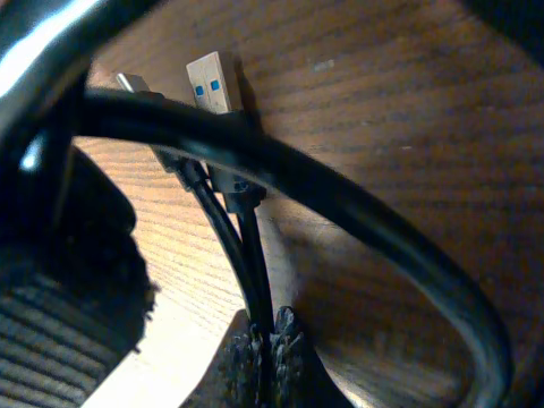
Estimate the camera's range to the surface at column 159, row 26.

9.3 centimetres

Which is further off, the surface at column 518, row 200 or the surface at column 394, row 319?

the surface at column 394, row 319

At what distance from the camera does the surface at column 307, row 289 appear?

8.6 centimetres

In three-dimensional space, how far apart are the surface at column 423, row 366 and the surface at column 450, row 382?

0.5 centimetres

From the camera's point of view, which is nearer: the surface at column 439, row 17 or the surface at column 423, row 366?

the surface at column 439, row 17

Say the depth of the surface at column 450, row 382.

6.5 centimetres

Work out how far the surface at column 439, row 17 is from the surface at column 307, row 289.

6.0 centimetres

